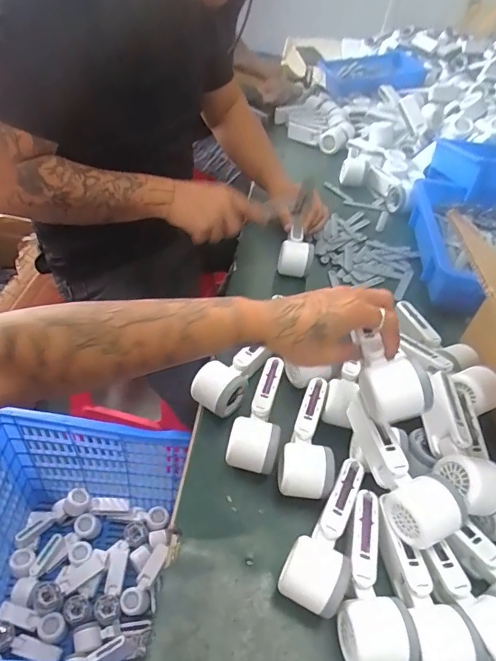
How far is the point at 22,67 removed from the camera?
2.206 feet

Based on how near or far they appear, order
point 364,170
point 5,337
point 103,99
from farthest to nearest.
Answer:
point 364,170 > point 103,99 > point 5,337

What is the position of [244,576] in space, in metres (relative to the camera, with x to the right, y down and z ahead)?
(-0.004, 0.252, 0.432)

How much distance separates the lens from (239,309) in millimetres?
421

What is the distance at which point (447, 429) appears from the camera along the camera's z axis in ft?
1.64

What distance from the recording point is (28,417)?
904 mm

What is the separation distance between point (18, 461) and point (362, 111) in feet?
4.58

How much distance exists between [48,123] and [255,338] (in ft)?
2.18

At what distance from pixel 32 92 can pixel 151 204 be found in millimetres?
275

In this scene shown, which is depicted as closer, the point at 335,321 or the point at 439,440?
the point at 335,321

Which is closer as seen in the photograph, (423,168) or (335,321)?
(335,321)

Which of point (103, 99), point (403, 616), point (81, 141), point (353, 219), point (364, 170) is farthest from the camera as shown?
point (364, 170)

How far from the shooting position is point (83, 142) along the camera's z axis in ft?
2.90

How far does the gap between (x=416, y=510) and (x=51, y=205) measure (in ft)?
1.94

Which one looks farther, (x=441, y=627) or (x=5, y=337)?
(x=441, y=627)

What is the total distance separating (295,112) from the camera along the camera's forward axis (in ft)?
4.54

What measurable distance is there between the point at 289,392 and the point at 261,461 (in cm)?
14.2

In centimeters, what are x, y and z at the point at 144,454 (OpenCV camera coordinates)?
(-23.9, 29.1, 99.7)

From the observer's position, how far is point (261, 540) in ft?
1.52

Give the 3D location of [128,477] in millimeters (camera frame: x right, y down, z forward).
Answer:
(-307, 381, 1096)

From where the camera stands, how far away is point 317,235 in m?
0.92

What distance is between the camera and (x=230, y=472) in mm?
503

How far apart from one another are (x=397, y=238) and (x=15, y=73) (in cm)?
73.4
